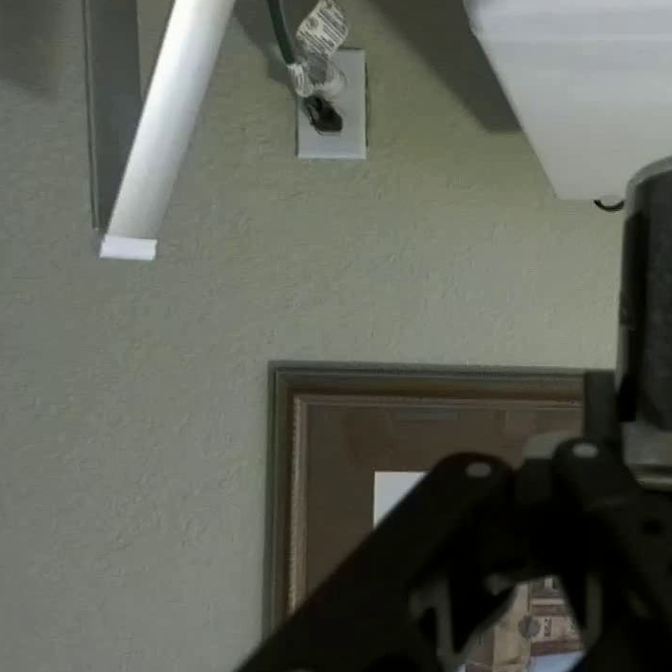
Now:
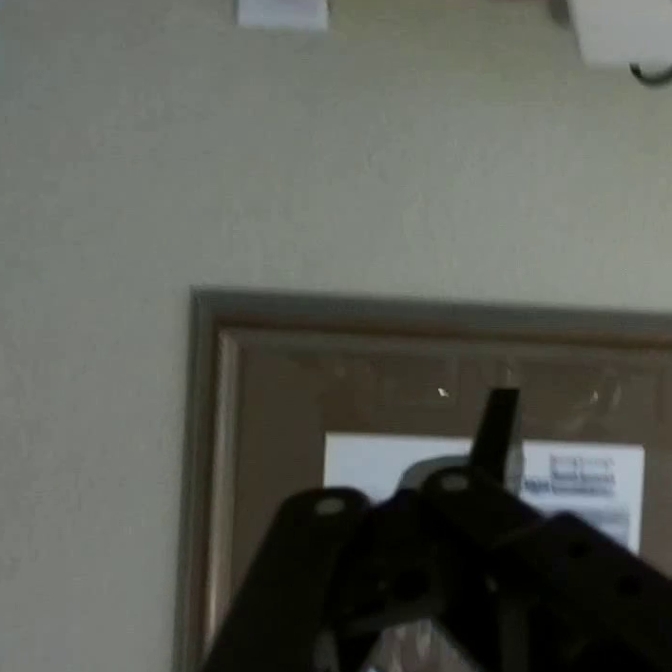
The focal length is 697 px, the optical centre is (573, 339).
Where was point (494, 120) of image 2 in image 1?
[493, 230]
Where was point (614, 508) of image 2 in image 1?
hidden
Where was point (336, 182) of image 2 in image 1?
[376, 280]
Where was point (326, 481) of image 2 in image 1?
[375, 505]
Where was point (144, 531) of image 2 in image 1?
[238, 546]
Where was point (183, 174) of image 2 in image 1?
[261, 277]
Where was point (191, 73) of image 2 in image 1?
[265, 201]
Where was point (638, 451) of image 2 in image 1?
hidden
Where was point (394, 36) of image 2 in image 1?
[417, 169]
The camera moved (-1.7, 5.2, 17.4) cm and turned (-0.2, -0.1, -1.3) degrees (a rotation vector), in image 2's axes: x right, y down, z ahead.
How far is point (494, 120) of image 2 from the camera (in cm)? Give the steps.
Match in image 1: (493, 230)
Lens distortion: small
With the camera's turn undone = (493, 230) rotated by (0.2, 0.1, 1.3) degrees = (497, 226)
Parallax in y = 226 - 120 = 106 px
Pixels from centre = 226 - 339 = -113 px
Depth = (focal length * move down - pixels from centre * move ahead) / parallax = (697 * 5.2 - (-113) * 17.4) / 106 = (3624.4 - (-1966.2)) / 106 = 5590.6 / 106 = 52.7 cm
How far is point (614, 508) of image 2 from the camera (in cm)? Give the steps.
Match in image 1: hidden, so can't triangulate
Depth by eye ≈ 52.2 cm
